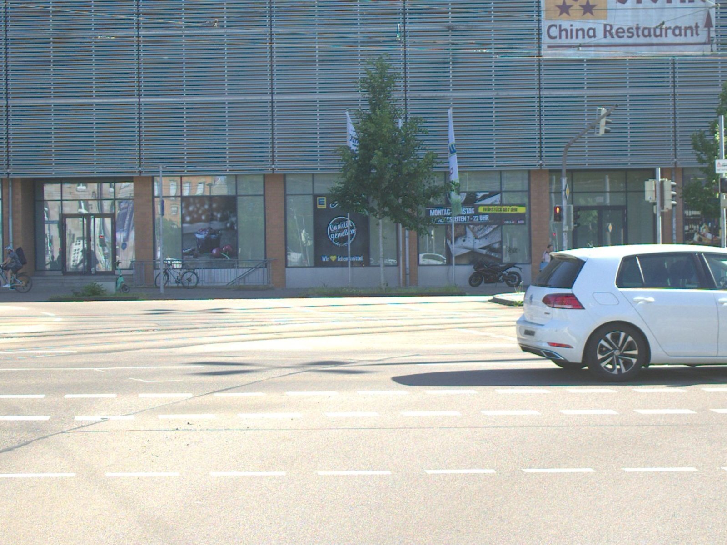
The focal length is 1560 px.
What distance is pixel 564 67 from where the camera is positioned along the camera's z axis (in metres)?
62.2

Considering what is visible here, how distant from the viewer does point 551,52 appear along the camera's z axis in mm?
62224

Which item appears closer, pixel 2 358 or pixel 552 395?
pixel 552 395

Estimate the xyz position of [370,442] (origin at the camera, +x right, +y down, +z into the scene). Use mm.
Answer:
(54, 1265, 11682)

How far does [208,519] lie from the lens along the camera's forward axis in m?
8.53

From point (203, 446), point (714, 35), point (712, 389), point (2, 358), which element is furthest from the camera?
point (714, 35)

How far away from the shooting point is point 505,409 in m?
13.9

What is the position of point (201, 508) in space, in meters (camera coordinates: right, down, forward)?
(-0.94, 1.36, 9.00)

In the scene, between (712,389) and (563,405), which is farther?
(712,389)

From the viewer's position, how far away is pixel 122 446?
11.4m

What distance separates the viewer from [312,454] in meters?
11.1

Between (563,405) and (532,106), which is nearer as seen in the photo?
(563,405)

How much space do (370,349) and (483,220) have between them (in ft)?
139

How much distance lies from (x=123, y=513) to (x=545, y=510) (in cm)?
245

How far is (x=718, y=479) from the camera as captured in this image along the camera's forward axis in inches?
407

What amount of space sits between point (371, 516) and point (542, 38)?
180ft

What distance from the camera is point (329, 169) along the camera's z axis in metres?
62.5

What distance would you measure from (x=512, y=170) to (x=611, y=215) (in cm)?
504

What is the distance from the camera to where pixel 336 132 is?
62466 mm

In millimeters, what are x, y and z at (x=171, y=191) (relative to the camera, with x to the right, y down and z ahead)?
(-7806, -3261, 63437)

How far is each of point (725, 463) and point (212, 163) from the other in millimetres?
52685

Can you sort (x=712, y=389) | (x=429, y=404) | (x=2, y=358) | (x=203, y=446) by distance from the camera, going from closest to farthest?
(x=203, y=446)
(x=429, y=404)
(x=712, y=389)
(x=2, y=358)

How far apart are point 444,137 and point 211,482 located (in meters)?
53.0
